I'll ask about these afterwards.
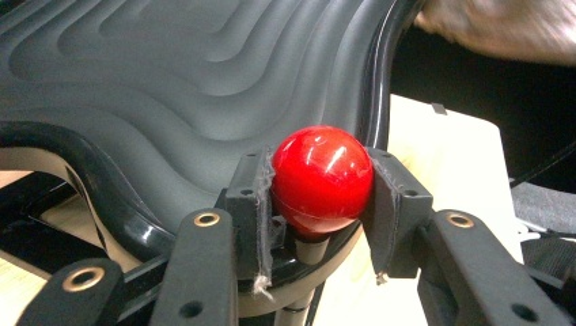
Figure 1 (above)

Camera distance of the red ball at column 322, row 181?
8.4 centimeters

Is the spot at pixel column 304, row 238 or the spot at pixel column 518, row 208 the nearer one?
the spot at pixel column 304, row 238

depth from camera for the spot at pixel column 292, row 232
9.9 centimeters

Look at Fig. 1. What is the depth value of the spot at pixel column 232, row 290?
5.8 centimeters

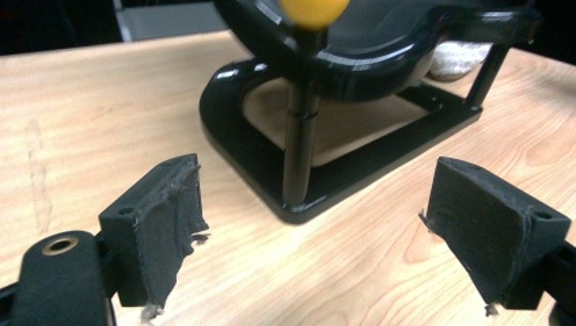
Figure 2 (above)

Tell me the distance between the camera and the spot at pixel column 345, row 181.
21.4 centimeters

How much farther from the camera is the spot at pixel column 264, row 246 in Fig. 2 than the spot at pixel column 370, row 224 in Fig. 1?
8.6 centimeters

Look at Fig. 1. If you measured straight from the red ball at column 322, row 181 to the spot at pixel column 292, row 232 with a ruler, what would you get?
2.5 centimeters

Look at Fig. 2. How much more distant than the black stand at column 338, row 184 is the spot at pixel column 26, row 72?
13.1 centimeters

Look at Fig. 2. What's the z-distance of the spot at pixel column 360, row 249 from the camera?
18.2 centimeters

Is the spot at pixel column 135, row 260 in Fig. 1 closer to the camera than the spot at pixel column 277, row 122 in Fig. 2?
yep

